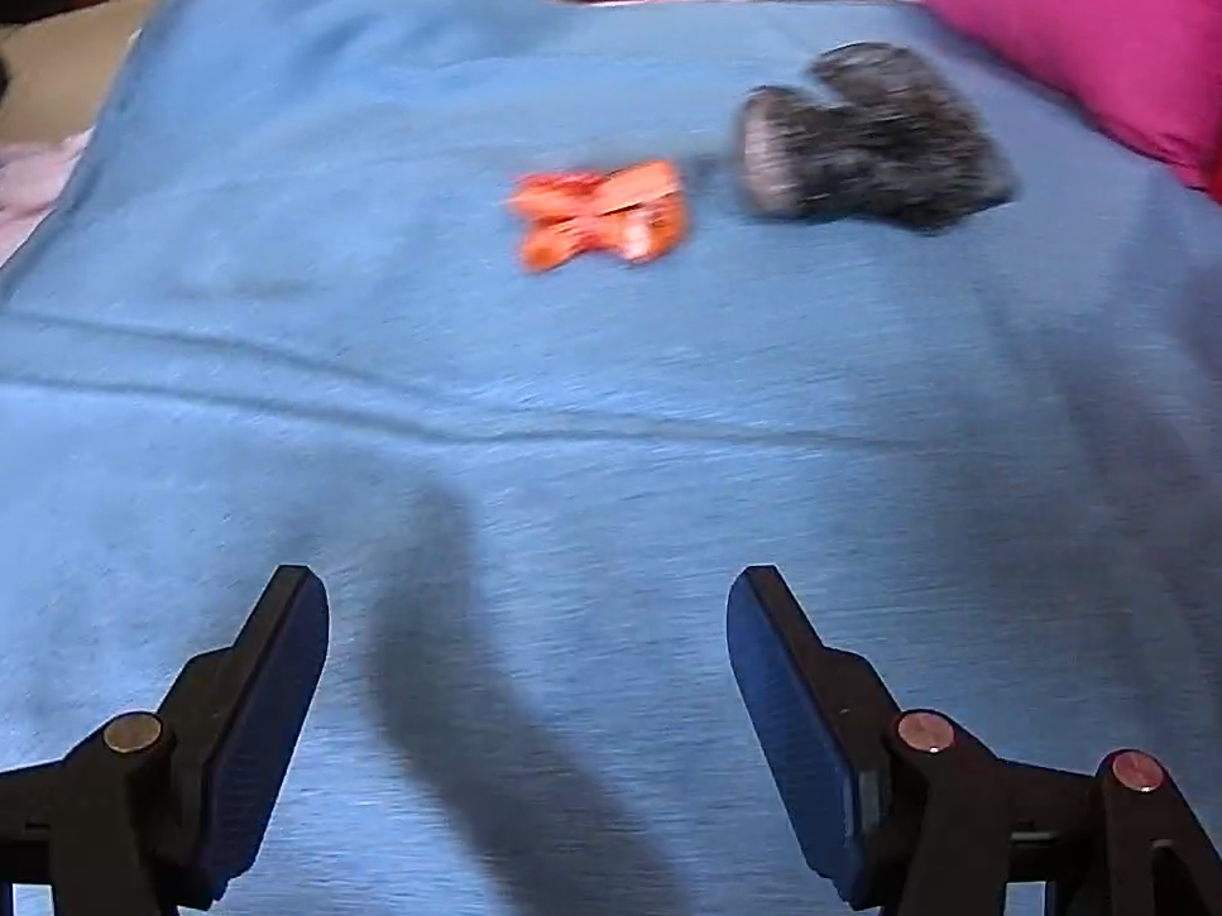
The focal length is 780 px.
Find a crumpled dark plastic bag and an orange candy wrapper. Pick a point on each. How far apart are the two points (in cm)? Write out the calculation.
Crumpled dark plastic bag: pixel (871, 135), depth ≈ 29.7 cm
Orange candy wrapper: pixel (599, 214), depth ≈ 32.4 cm
Gap in the image plane ≈ 12.1 cm
Depth gap = 32.4 - 29.7 = 2.7 cm
Straight-line distance = sqrt(gap in the image plane^2 + depth gap^2) = sqrt(12.1^2 + 2.7^2) = 12.4 cm
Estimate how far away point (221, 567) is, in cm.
23.2
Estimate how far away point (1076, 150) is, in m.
0.36
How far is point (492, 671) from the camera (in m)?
0.20
